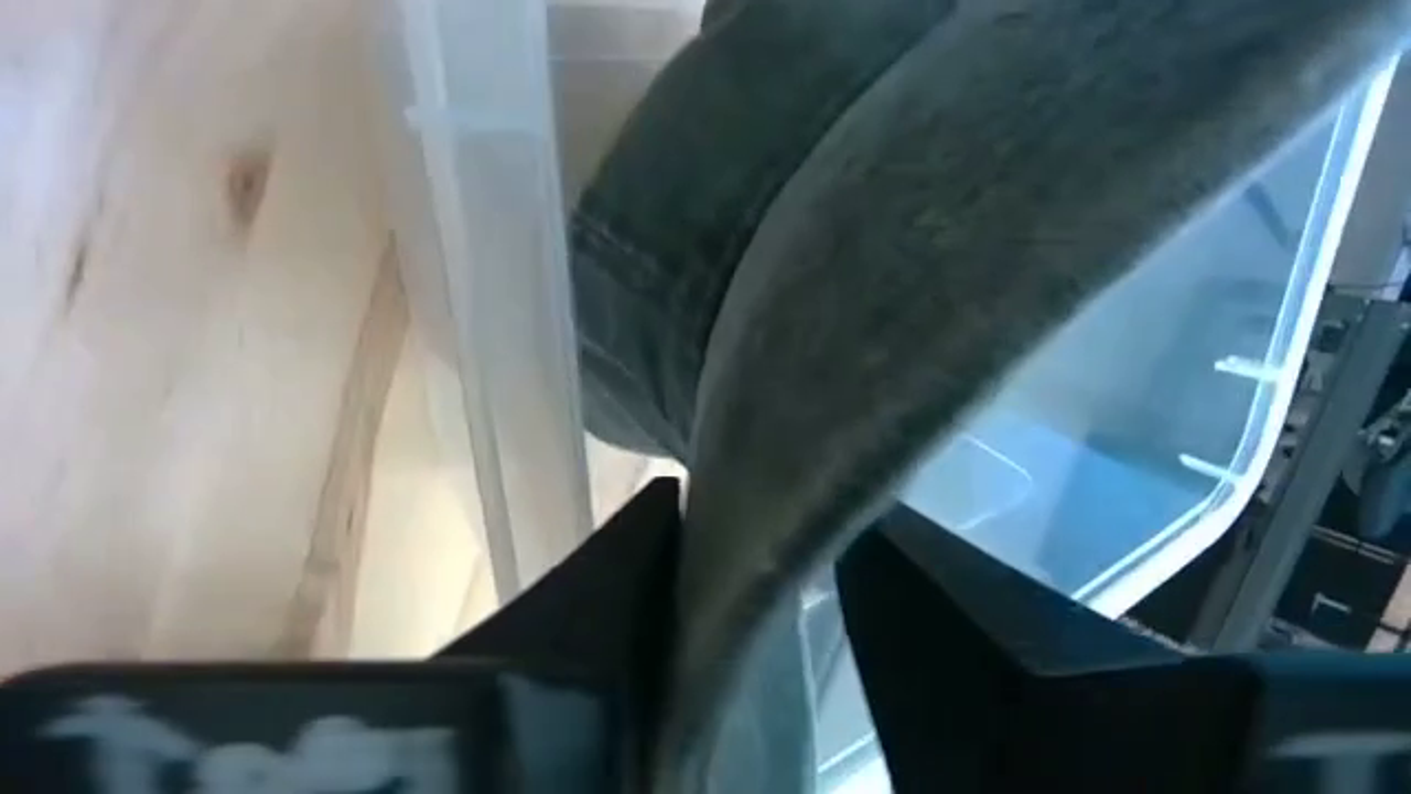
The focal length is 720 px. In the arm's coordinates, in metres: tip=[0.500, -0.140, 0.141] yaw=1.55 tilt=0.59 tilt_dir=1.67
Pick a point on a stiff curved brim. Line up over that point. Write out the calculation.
Stiff curved brim: pixel (761, 442)
Spot straight below the gripper: (477, 343)
Offset right in the image ~ -0.013 m (measured in the arm's xy plane; from this camera angle, the point appears right of the landing spot)
Offset up in the image ~ 0.020 m (measured in the arm's xy plane; from this camera angle, the point appears below the landing spot)
Image right, in the arm's axes = (cos(yaw), sin(yaw)) = (cos(1.55), sin(1.55)) = (0.021, 1.000)
Image up, in the arm's axes = (-sin(yaw), cos(yaw)) = (-1.000, 0.021)
Move = offset right * image right + offset up * image up = -0.013 * (0.021, 1.000) + 0.020 * (-1.000, 0.021) = (-0.020, -0.013) m
Goal = tip + move = (0.500, -0.140) + (-0.020, -0.013) = (0.480, -0.153) m
Distance to move = sqrt((-0.020)**2 + (-0.013)**2) = 0.024 m
Lined up before moving (within 0.02 m)? 0.024 >= 0.02, so no
